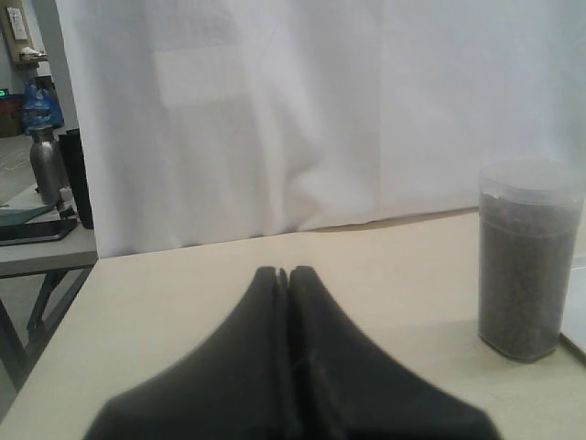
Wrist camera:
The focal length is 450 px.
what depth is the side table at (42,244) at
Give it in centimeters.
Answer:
The camera is 87.6cm from the side table at (42,244).
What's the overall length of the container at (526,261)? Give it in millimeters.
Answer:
I'd say 191mm.
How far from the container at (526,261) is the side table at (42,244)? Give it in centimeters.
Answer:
It comes to 83.6cm.
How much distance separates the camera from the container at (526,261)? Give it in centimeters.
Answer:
Looks like 39.6cm.
